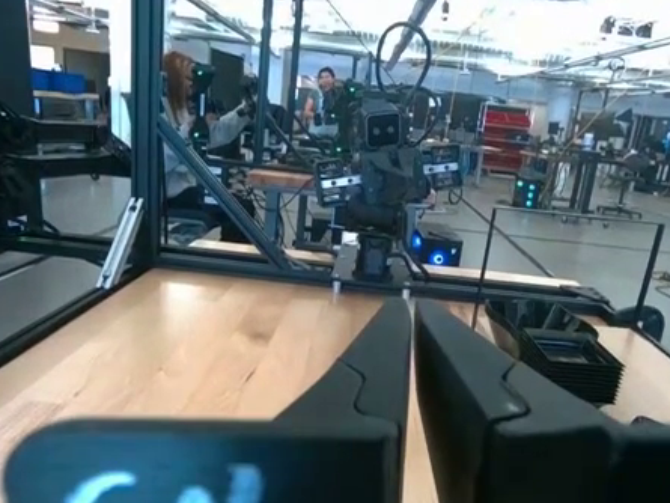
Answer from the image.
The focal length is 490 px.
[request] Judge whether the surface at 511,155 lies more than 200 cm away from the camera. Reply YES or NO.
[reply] YES
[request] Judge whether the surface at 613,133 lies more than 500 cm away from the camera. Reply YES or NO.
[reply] NO
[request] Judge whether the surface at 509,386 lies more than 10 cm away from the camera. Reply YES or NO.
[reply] NO
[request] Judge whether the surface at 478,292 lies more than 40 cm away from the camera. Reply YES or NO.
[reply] YES
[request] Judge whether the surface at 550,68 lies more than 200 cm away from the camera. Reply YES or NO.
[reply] YES
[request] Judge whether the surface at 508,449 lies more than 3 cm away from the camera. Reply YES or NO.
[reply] YES
